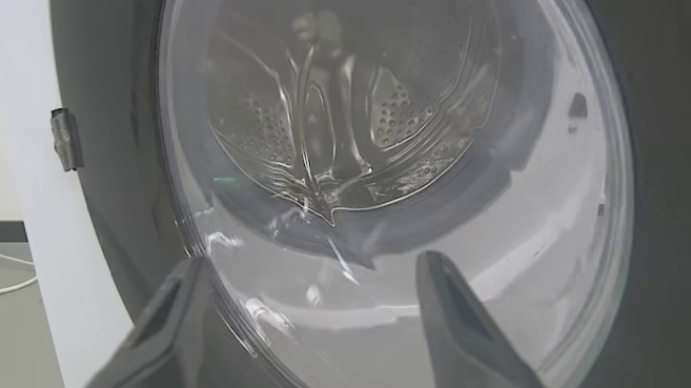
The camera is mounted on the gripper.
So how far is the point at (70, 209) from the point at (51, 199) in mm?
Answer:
about 18 millimetres
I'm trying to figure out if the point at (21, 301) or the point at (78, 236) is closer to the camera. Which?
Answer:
the point at (78, 236)
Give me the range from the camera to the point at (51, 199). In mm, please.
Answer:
about 438 millimetres
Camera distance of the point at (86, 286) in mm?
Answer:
about 481 millimetres
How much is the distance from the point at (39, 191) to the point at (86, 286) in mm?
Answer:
about 103 millimetres
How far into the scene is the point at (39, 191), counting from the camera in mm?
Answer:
about 434 millimetres
